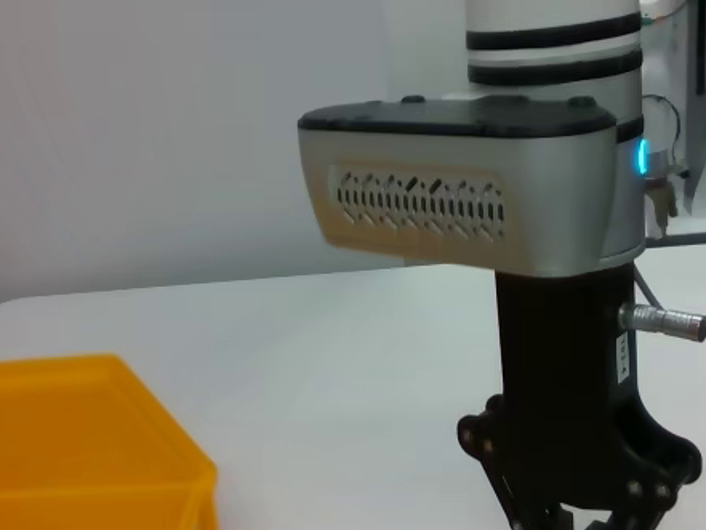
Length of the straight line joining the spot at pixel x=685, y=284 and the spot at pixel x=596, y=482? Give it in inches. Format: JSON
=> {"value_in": 14.1}
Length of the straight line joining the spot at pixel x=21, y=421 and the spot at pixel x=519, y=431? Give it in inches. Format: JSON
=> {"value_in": 8.1}
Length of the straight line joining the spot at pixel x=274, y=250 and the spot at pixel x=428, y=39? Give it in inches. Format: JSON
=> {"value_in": 57.5}
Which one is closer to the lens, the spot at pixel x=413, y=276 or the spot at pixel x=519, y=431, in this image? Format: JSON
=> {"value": "spot at pixel x=519, y=431"}
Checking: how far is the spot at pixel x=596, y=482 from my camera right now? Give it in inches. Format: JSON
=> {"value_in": 13.8}
